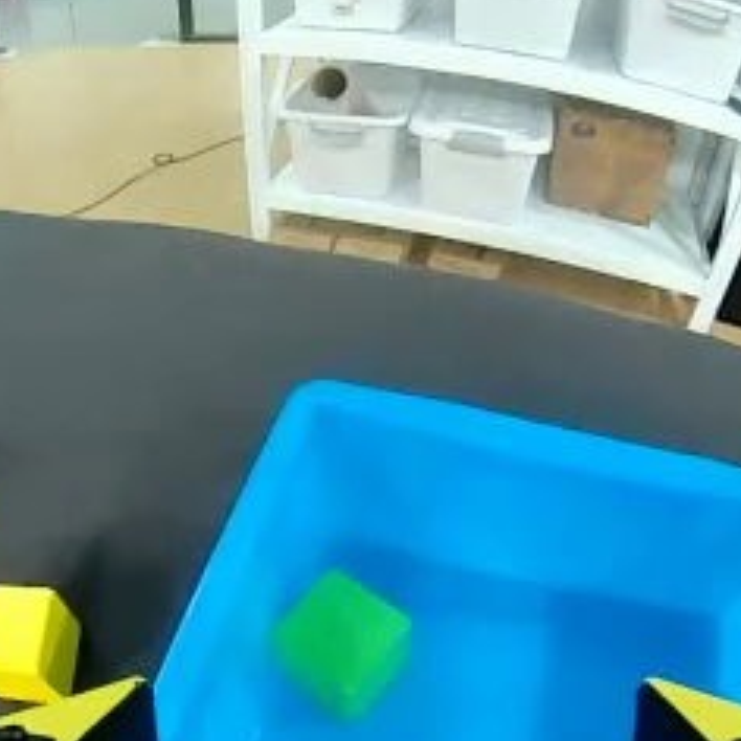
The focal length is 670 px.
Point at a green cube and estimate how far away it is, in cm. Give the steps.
Position in the image: (340, 638)
Edges: (305, 689), (378, 598)
Span in the image = sqrt((378 - 305)^2 + (689 - 598)^2) = 117 px
Real span: about 3.4 cm
Distance from the camera = focal length * real span / span in the image = 670 * 3.4 / 117 = 19.5 cm
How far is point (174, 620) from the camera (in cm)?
21.6
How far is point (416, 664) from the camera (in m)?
0.207
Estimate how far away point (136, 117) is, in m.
2.023
